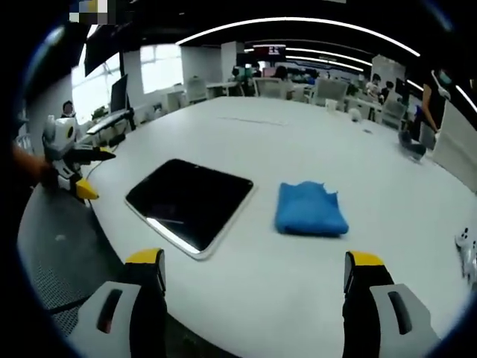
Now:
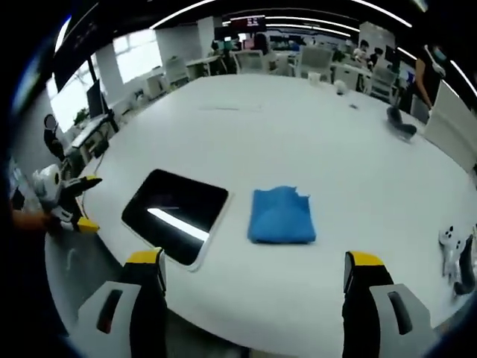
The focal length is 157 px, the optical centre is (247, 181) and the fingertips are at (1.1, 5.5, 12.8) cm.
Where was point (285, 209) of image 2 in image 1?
[314, 201]
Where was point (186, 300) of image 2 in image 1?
[187, 293]
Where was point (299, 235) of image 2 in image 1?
[331, 225]
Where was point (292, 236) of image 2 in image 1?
[323, 225]
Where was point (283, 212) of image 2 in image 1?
[312, 204]
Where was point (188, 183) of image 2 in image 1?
[209, 173]
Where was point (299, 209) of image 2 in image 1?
[328, 203]
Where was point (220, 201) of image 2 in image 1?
[243, 191]
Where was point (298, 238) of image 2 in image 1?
[329, 228]
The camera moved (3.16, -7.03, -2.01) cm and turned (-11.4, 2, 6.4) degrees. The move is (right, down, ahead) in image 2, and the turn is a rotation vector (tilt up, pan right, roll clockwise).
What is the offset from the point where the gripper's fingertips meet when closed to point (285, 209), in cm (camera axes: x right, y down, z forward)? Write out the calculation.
In image 1: (314, 201)
Lens distortion: small
Without the rotation = (314, 201) rotated by (11.4, -2, -6.4) degrees = (308, 162)
Shift in y = 162 - 209 = -47 px
Pixels from centre = 162 - 181 = -19 px
Depth = (focal length * move down - pixels from centre * move ahead) / shift = (157 * (-7.03) - (-19) * (-2.01)) / (-47) = (-1103.71 - 38.19) / (-47) = -1141.9 / (-47) = 24.3 cm
Right of the camera ~ 6.1 cm
Down from the camera ~ 4.4 cm
From the fingertips = (right, down, depth) - fingertips = (6.1, 4.4, 24.3) - (1.1, 5.5, 12.8) = (5.0, -1.1, 11.5) cm
Would closing now pinch that exact spot? no
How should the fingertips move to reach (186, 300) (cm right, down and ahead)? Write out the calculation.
In image 1: (187, 293)
Lens distortion: too large to triangulate
Depth by eye ~ 17.6 cm
Right of the camera ~ -9.4 cm
Down from the camera ~ 18.3 cm
From the fingertips = (right, down, depth) - fingertips = (-9.4, 18.3, 17.6) - (1.1, 5.5, 12.8) = (-10.5, 12.8, 4.8) cm
Would closing now pinch that exact spot? no
